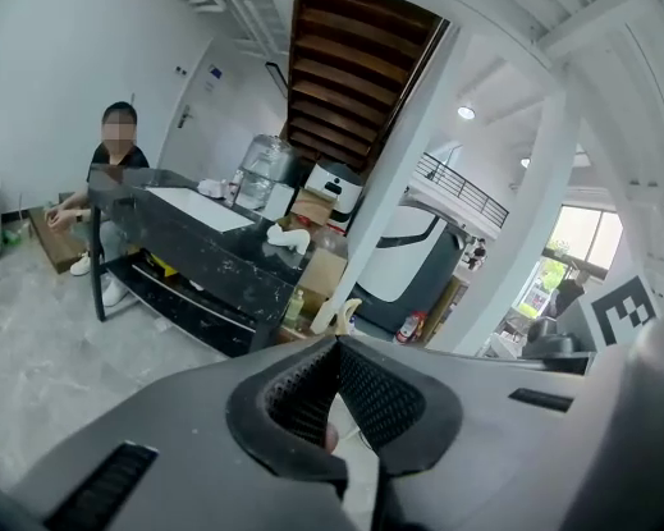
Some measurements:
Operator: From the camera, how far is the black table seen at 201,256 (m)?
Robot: roughly 0.49 m
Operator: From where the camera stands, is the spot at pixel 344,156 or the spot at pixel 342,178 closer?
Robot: the spot at pixel 342,178
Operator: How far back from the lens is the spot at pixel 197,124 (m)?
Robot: roughly 2.06 m
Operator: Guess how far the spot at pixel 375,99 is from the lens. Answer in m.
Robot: roughly 1.60 m
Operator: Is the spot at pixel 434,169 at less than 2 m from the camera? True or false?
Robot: false
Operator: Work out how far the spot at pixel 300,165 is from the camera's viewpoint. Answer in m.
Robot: roughly 2.05 m
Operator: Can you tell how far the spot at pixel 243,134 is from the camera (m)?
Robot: roughly 3.11 m
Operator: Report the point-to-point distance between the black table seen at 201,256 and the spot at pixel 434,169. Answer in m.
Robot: roughly 6.18 m
